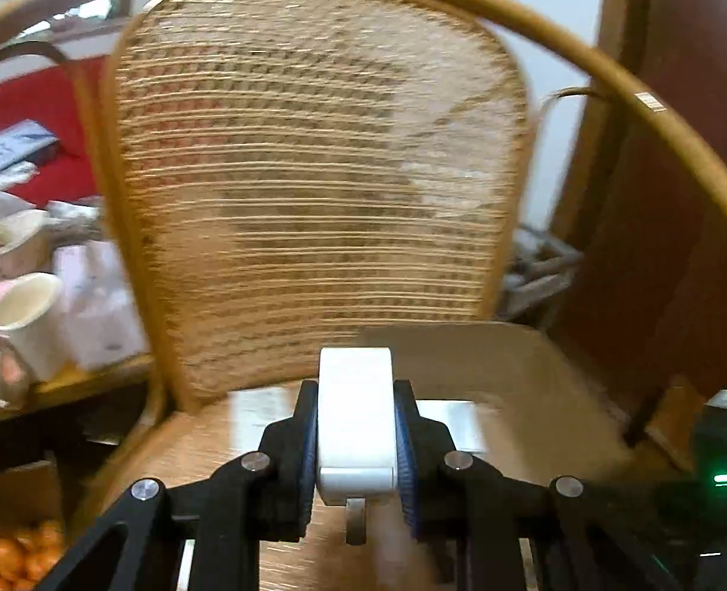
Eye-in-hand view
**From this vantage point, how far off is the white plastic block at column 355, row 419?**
10.2 cm.

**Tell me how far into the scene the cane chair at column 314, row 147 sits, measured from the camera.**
26.9 cm.

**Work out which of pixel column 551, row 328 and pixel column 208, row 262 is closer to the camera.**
Pixel column 208, row 262.

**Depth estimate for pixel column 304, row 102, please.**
25.4 cm.

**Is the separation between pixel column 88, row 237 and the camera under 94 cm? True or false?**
True.

